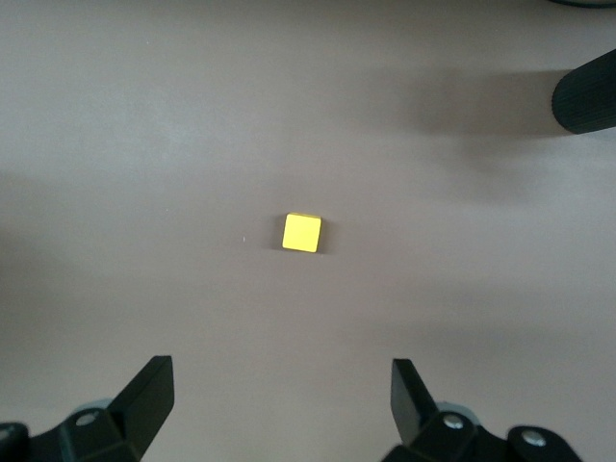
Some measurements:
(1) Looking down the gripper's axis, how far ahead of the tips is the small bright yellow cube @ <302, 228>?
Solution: About 381 millimetres.
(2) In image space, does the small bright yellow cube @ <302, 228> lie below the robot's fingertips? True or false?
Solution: False.
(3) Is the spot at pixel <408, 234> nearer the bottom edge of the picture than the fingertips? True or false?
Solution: False.
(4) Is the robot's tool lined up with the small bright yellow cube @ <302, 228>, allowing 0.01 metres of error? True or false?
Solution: False.
